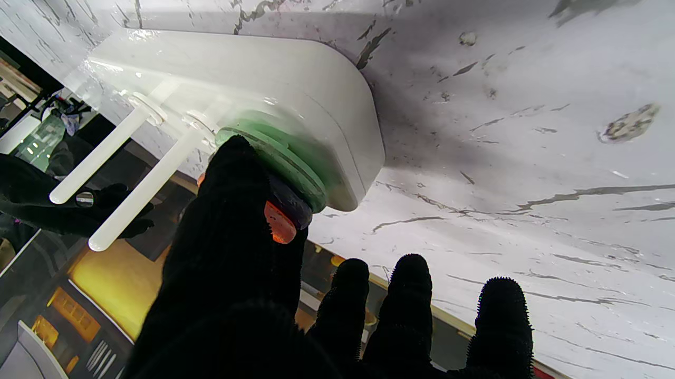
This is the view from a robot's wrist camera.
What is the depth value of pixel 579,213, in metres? ~0.112m
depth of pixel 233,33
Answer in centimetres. ~13.8cm
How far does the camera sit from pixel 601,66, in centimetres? ~6.8cm
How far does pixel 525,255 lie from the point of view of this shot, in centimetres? ~16.0cm
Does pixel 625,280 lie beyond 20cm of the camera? Nope
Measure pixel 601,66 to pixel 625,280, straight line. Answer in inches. ~4.6in
